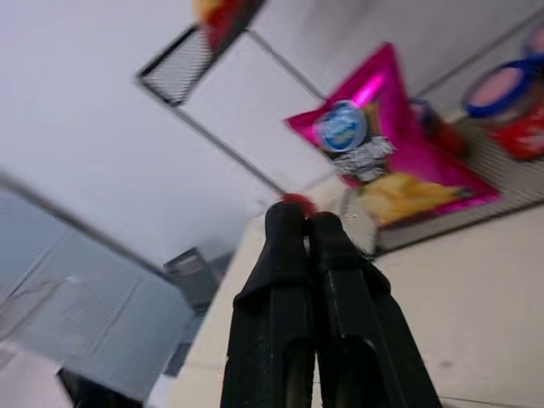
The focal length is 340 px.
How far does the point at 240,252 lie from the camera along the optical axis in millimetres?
840

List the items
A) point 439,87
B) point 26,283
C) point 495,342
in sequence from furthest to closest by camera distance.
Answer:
point 26,283, point 439,87, point 495,342

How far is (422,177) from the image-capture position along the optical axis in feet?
1.085

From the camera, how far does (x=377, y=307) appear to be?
0.220 ft

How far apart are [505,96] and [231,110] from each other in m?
0.464

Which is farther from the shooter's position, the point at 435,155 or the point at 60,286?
the point at 60,286

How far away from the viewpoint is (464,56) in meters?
0.438

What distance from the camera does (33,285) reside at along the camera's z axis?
1329mm

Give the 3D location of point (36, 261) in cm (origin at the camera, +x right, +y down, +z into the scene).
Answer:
(-96.3, 23.1, 135.8)

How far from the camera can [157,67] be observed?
0.340m

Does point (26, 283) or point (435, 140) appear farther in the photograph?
point (26, 283)

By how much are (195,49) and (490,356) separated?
387mm

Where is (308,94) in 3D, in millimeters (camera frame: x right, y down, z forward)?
(64, -187, 563)

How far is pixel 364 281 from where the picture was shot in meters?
0.067

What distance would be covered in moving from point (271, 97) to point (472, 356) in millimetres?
480

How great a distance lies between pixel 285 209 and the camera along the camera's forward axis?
0.098m

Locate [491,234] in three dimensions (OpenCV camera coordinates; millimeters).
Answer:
(210, 27, 315)

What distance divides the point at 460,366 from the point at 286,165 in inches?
20.05

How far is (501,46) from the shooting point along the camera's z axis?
41.4cm

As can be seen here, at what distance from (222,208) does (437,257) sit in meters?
0.666

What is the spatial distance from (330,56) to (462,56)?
179 millimetres

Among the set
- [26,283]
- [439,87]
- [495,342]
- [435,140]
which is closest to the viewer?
[495,342]

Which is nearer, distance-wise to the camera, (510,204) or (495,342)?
(495,342)
